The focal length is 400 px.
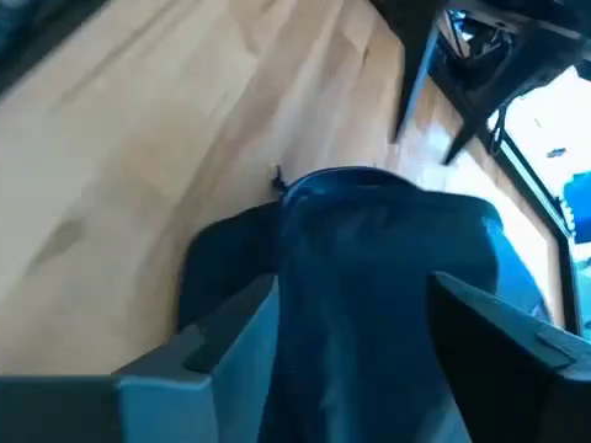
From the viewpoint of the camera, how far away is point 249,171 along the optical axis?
286 mm

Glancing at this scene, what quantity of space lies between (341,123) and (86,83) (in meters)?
0.216

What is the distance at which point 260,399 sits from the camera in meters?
0.086

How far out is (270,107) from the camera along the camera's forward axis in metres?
0.316

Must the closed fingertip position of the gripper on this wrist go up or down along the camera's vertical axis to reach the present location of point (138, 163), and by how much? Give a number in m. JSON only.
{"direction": "up", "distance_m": 0.053}

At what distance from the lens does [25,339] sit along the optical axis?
7.07 inches

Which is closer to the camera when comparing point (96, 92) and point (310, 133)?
point (96, 92)

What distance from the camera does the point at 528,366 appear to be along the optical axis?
2.39 inches

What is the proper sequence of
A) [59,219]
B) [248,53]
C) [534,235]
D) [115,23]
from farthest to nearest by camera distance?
1. [534,235]
2. [248,53]
3. [115,23]
4. [59,219]

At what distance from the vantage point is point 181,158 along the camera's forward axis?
0.254 meters

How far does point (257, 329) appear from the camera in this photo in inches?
3.22

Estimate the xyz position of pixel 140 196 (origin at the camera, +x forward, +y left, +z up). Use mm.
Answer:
(230, 87, 14)

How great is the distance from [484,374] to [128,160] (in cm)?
21.4

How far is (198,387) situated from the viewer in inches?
2.13

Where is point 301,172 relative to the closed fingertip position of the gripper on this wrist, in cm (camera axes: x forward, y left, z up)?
(21.2, 1.2, 5.8)

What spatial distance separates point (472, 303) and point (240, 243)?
0.167 metres

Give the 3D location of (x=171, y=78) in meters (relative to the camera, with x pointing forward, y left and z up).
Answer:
(0.265, 0.080, 0.094)

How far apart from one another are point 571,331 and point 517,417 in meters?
0.724

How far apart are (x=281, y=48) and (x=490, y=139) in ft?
1.259

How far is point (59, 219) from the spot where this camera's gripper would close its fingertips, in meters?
0.163

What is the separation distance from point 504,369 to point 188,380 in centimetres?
5.3

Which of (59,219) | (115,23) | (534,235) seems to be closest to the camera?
(59,219)

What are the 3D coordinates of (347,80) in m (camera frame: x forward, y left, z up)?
(0.398, -0.053, 0.142)

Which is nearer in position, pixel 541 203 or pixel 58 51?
pixel 58 51

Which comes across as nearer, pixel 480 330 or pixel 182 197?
pixel 480 330

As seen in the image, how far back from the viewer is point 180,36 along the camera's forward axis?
0.277m

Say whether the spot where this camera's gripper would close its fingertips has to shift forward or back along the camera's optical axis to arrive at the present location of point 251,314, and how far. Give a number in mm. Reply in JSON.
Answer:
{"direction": "back", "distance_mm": 29}
